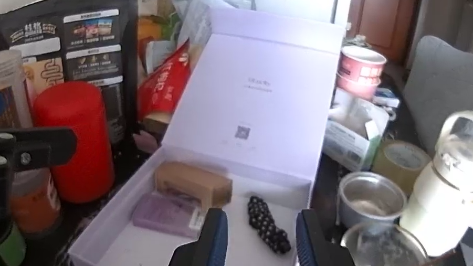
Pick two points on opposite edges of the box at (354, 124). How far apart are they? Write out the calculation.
Actual size: about 11.8 cm
Edge pixels: (339, 163), (364, 99)
Size in the image = sqrt((364 - 339)^2 + (163 - 99)^2) = 69 px
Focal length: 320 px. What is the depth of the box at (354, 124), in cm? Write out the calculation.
Depth = focal length * actual size / size in the image = 320 * 11.8 / 69 = 54.7 cm
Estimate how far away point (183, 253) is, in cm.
9.5
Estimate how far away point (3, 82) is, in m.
0.258
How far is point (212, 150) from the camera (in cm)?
44.2
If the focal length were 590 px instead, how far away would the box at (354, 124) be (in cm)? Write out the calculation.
Depth = focal length * actual size / size in the image = 590 * 11.8 / 69 = 100.9 cm
